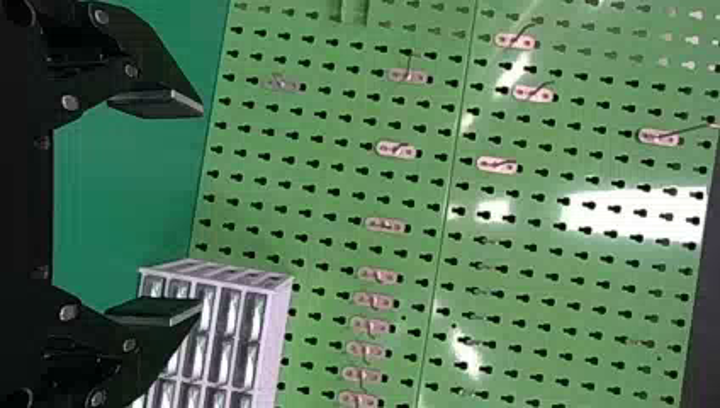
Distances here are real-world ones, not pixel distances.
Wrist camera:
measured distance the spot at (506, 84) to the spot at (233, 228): 61.9cm.
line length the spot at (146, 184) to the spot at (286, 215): 25.1cm.
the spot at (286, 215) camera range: 73.0cm.
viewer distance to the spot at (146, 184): 57.1cm.
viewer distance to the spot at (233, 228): 75.0cm.
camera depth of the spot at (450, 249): 71.8cm.
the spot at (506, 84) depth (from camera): 71.9cm.
